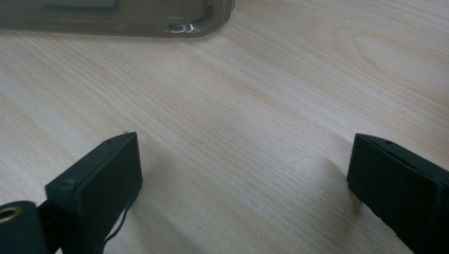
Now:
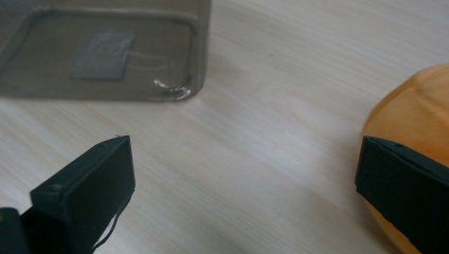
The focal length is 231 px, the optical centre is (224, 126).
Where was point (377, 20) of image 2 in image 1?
out of view
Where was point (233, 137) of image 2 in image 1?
[275, 89]
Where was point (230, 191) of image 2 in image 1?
[271, 170]
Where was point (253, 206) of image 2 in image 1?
[311, 198]
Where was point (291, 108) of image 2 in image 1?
[364, 52]
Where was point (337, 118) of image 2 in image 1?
[439, 67]
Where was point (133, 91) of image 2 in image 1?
[129, 24]
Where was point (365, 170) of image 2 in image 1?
on the gripper
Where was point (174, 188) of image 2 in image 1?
[180, 162]
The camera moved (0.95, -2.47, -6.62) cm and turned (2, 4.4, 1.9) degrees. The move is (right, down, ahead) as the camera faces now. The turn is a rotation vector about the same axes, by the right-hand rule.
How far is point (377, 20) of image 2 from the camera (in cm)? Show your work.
Same point in image 1: out of view, so can't triangulate
Depth by eye ≈ 28.2 cm
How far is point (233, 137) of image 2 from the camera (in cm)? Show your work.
Same point in image 1: (275, 89)
Lens distortion: small
Corrected for the turn = (275, 89) rotated by (-2, -4.4, -1.9) degrees = (255, 96)
Shift in y = 96 - 137 = -41 px
Pixels from centre = 96 - 126 = -30 px
Depth = (focal length * move down - pixels from centre * move ahead) / shift = (231 * (-2.47) - (-30) * (-6.62)) / (-41) = (-570.57 - 198.6) / (-41) = -769.17 / (-41) = 18.8 cm
